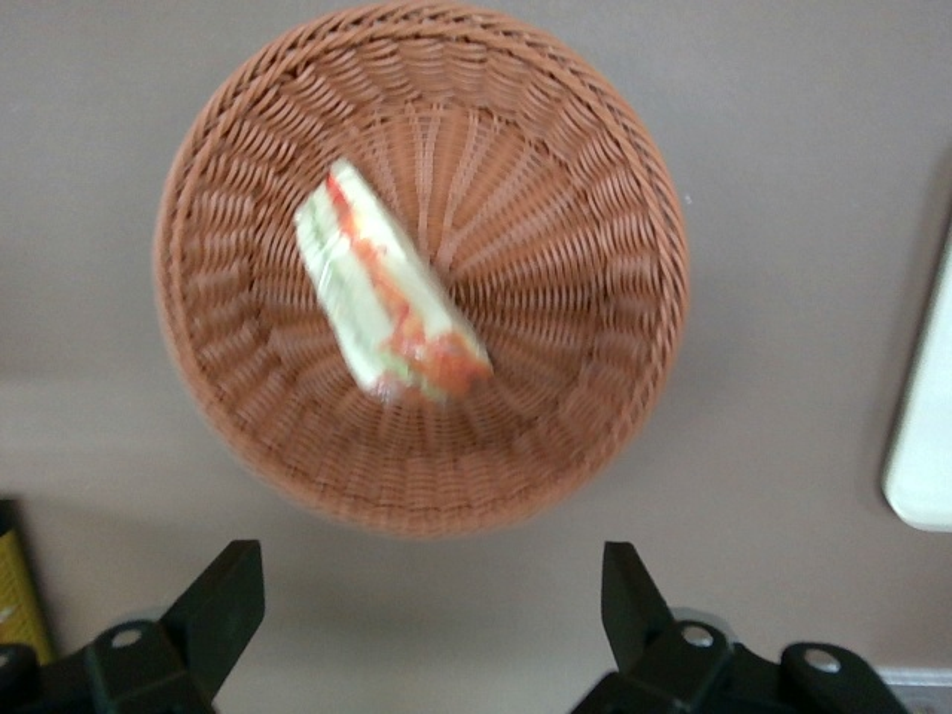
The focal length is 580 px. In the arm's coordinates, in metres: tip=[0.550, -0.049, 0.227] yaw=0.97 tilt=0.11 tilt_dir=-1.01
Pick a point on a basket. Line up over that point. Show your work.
Basket: pixel (594, 195)
Spot straight below the gripper: (467, 389)
Error right in the image: about 0.072 m
Error up in the image: about 0.099 m
Image right, in the arm's axes = (cos(yaw), sin(yaw)) = (cos(0.97), sin(0.97)) = (0.565, 0.825)
Image up, in the arm's axes = (-sin(yaw), cos(yaw)) = (-0.825, 0.565)
Move = error right * image right + error up * image up = 0.072 * (0.565, 0.825) + 0.099 * (-0.825, 0.565) = (-0.041, 0.115) m
Target = tip + move = (0.550, -0.049) + (-0.041, 0.115) = (0.509, 0.066) m
Length of the move = sqrt((-0.041)^2 + 0.115^2) = 0.122 m
Lined up already (within 0.02 m)? 0.122 >= 0.02, so no
